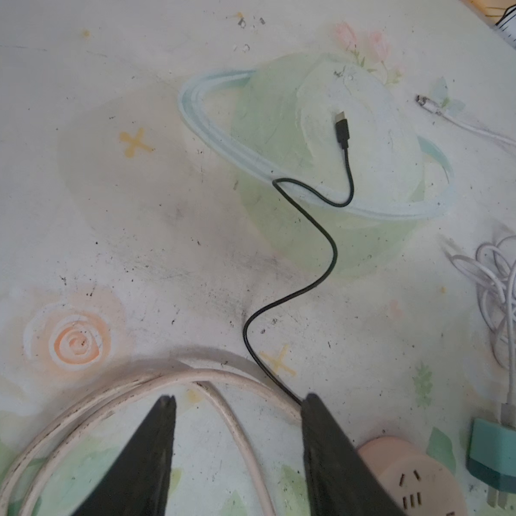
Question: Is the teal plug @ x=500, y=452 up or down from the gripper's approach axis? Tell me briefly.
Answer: You'd move down.

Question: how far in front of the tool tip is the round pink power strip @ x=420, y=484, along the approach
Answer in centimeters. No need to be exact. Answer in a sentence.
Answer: The along-axis distance from the fingertips to the round pink power strip @ x=420, y=484 works out to 5 cm.

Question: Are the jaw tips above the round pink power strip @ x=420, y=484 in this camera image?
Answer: Yes.

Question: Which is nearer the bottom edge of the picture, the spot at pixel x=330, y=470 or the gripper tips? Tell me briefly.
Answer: The spot at pixel x=330, y=470 is nearer the bottom of the picture than the gripper tips.

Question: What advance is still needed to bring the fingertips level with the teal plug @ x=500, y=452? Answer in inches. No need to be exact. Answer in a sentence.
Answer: Along where the gripper points, the separation between its tips and the teal plug @ x=500, y=452 is 3 in.

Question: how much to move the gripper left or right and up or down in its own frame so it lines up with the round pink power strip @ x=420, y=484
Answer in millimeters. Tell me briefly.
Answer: Move the gripper 129 mm right and 148 mm down.

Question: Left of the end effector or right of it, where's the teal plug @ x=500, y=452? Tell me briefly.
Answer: The teal plug @ x=500, y=452 lies to the gripper's right.

